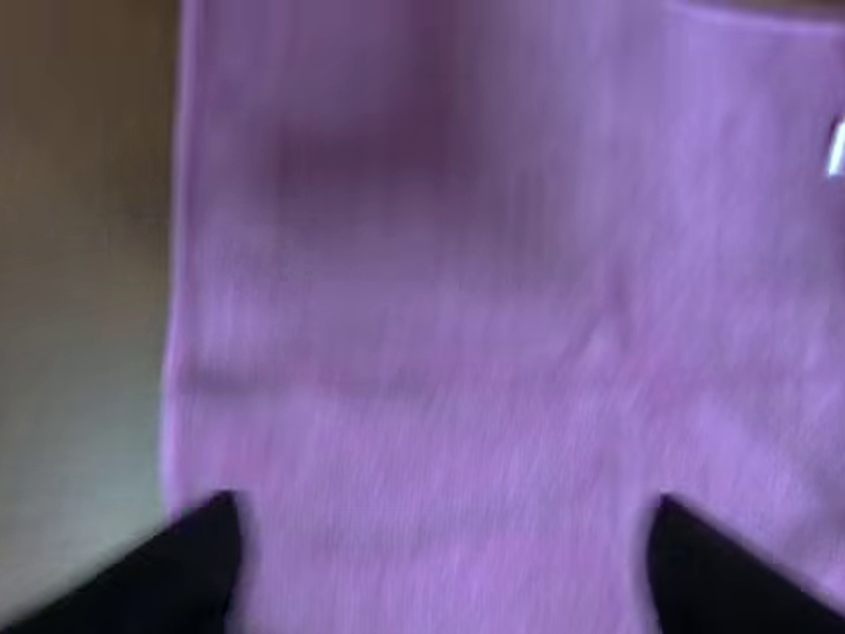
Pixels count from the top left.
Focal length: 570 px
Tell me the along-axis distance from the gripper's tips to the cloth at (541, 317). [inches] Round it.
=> 5
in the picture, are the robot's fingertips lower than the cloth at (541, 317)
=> yes
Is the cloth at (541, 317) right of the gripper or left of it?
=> right
